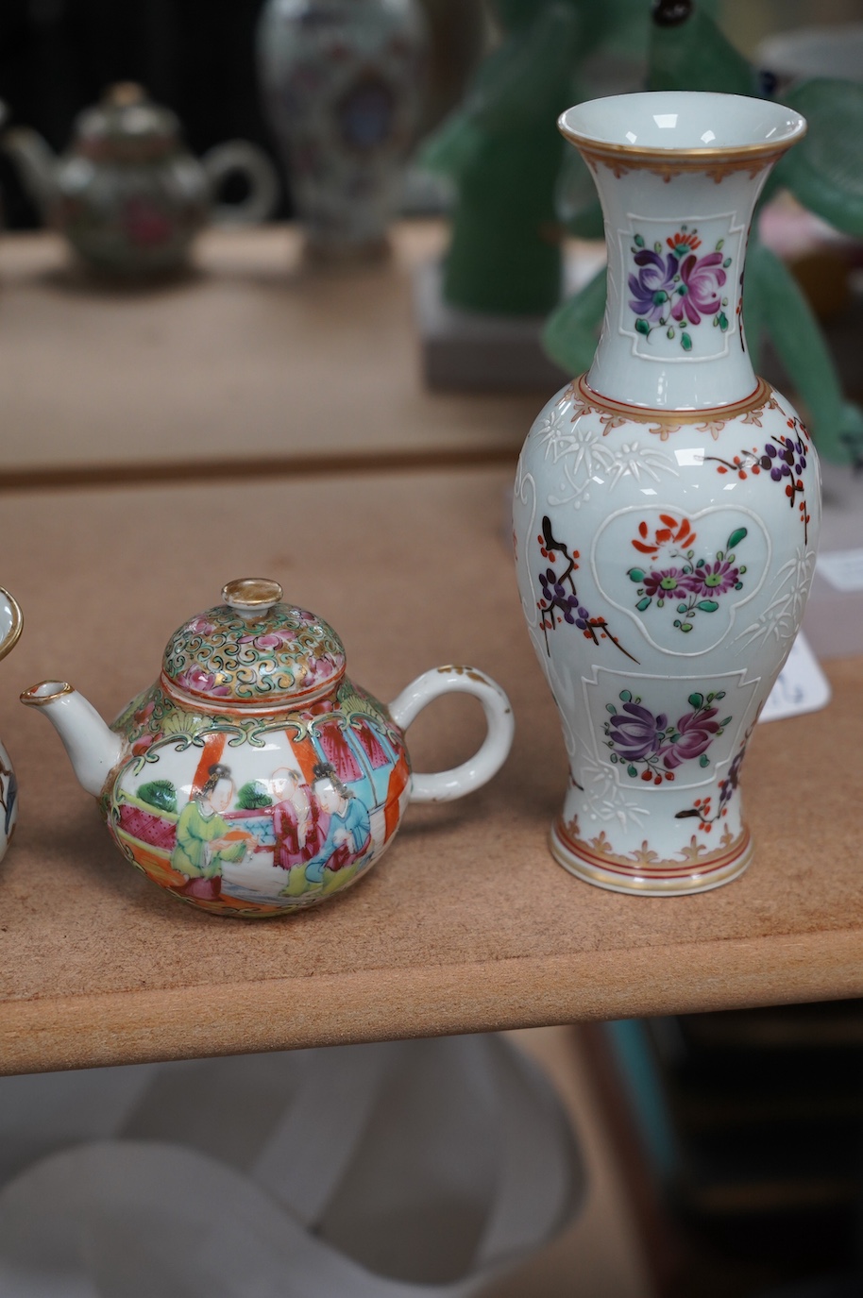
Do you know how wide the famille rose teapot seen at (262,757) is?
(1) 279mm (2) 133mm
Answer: (2) 133mm
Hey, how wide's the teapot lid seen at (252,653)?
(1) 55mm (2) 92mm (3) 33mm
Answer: (1) 55mm
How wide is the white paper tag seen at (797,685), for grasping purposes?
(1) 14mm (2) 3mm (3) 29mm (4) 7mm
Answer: (3) 29mm
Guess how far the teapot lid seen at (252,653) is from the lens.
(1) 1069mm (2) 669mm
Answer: (2) 669mm
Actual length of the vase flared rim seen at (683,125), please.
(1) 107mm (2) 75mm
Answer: (2) 75mm
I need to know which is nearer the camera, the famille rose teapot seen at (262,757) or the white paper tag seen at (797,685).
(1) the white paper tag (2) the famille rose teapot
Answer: (2) the famille rose teapot
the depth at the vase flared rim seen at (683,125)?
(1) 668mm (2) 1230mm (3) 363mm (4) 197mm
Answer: (1) 668mm
